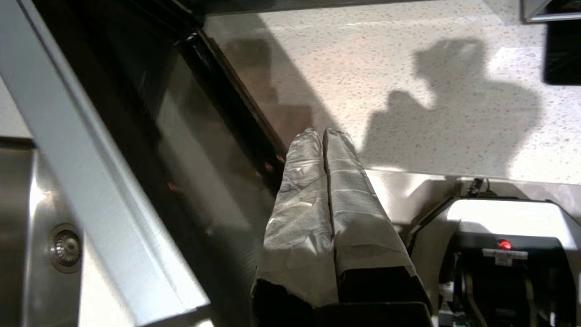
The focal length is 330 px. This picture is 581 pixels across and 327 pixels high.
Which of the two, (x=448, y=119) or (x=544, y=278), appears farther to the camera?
(x=544, y=278)

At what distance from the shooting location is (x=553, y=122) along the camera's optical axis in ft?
1.108

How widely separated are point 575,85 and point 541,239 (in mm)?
696

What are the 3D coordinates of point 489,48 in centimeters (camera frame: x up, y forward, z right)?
(12.4, 35.3, 21.5)

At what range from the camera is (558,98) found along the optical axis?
0.336 m

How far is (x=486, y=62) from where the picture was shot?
0.354 metres

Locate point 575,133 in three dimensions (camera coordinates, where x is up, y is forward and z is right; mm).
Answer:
(30, 332, 290)

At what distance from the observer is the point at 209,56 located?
17.13 inches

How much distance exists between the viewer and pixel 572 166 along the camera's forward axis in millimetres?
333

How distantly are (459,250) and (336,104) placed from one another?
731 mm

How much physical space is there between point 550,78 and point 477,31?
3.44 inches

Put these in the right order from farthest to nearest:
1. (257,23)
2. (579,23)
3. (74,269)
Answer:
(74,269) > (257,23) > (579,23)

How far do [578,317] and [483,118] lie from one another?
83.6 centimetres

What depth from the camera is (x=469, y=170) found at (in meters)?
0.358

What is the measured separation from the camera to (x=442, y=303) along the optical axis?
0.931 m

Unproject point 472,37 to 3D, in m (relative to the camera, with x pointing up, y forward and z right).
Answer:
(0.138, 0.358, 0.200)

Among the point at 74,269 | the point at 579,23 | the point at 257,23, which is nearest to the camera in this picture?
the point at 579,23

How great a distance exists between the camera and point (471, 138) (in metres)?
0.358

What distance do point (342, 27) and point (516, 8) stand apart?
0.184 meters

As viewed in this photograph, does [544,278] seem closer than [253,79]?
No

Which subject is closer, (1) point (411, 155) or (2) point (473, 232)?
(1) point (411, 155)

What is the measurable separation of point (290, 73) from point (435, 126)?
18.2 cm

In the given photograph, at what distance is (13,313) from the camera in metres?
0.718
